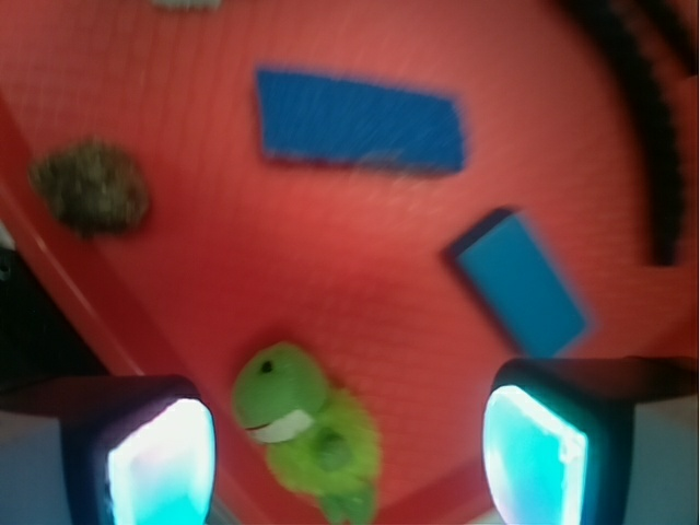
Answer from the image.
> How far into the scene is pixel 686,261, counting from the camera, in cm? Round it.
about 16 centimetres
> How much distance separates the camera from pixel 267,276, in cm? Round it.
about 14 centimetres
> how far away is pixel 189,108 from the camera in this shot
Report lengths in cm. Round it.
about 13 centimetres
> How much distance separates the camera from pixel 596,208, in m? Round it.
about 0.15 metres
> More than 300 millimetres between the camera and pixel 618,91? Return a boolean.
false
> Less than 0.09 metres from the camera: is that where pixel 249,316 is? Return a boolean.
false
